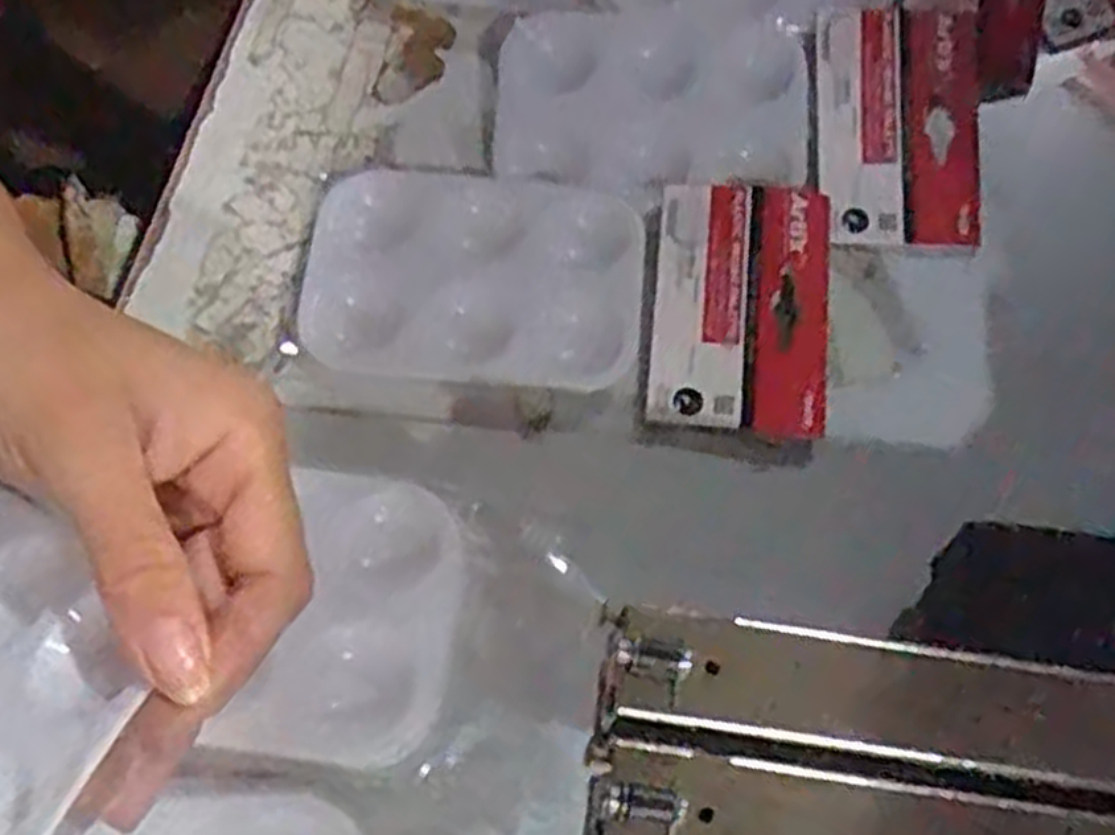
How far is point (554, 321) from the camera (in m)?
0.385
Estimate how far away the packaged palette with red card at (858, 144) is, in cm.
42.3
